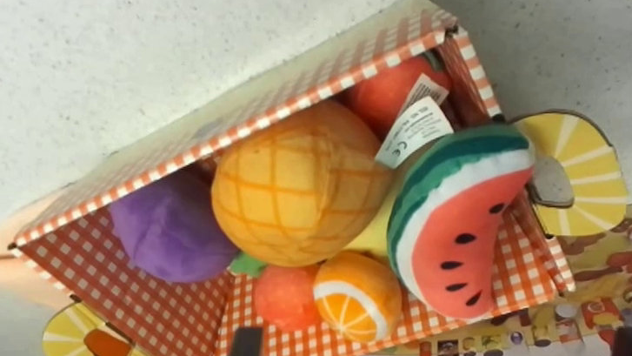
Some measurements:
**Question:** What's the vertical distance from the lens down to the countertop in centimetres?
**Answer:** 35

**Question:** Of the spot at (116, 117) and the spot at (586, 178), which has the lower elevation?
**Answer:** spot at (116, 117)

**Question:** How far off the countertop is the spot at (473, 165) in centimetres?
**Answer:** 12

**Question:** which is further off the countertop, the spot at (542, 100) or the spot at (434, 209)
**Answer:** spot at (434, 209)

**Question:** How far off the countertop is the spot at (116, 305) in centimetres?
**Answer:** 10

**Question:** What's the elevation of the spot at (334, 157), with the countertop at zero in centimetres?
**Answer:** 11

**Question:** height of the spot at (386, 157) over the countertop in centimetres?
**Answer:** 10

